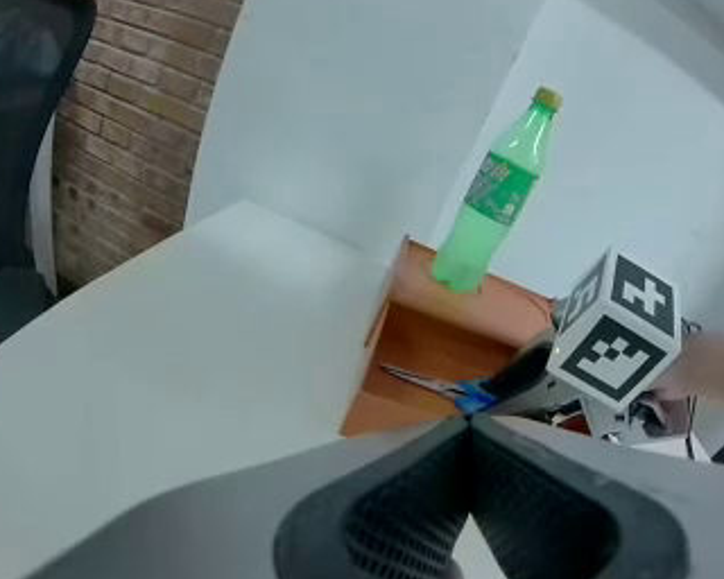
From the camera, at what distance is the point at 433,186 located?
46.7 centimetres

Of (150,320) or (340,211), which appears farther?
(340,211)

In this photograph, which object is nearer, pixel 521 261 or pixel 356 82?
pixel 356 82

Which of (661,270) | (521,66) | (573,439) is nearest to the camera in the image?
(573,439)

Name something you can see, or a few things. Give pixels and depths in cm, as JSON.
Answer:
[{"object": "box", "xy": [410, 356], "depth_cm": 35.6}]

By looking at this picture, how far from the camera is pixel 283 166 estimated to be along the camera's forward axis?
509 mm

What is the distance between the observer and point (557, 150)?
53.9 centimetres

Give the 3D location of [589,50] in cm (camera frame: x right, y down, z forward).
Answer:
(39.2, -44.0, 43.7)

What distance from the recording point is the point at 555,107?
26.8 centimetres

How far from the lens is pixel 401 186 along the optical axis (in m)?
0.48

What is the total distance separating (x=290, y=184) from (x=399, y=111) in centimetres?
19.8

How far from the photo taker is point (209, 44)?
0.63 meters

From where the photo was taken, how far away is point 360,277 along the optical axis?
0.47m

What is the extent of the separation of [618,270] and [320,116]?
0.43 m

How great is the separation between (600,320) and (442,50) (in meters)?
0.40

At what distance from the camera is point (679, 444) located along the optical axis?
334mm

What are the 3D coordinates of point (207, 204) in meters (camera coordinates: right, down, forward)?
(-0.268, -0.138, 0.575)

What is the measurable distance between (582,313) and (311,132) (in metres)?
0.44
